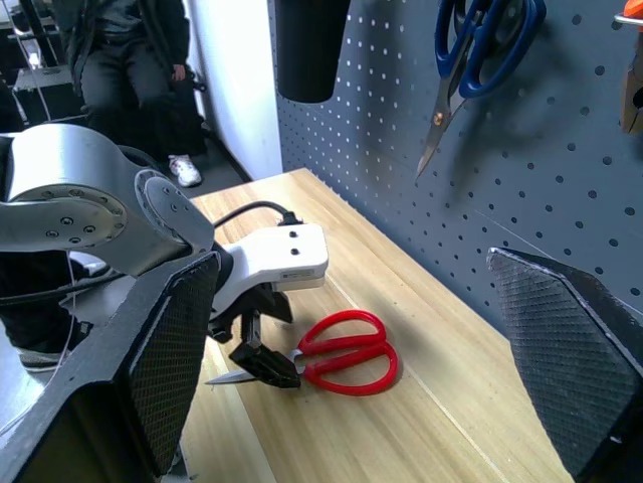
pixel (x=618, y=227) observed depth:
259 mm
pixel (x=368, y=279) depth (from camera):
436 mm
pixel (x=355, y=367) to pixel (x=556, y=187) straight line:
215 mm
